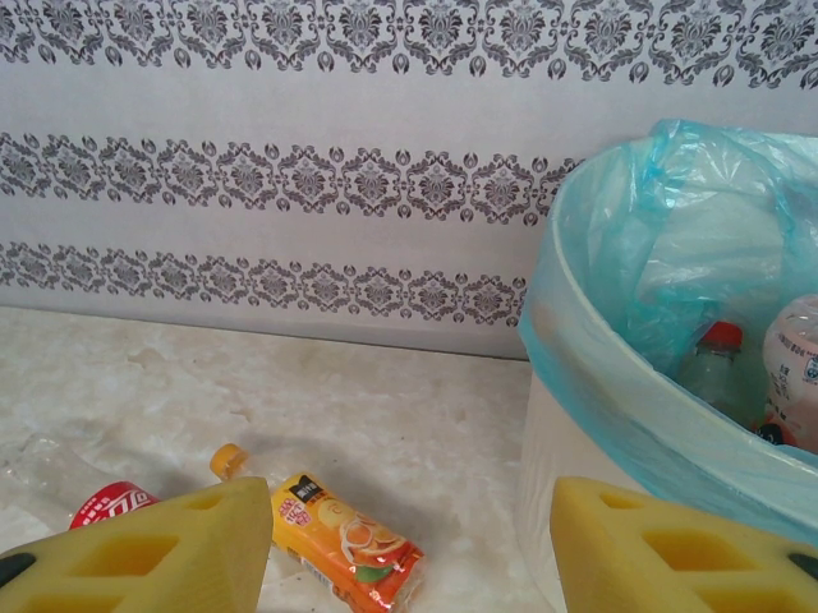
| the bin at (570, 370) left-right relation to gripper | Right |
| tool tip to the bin at (570, 370) along axis | 12.0 cm |
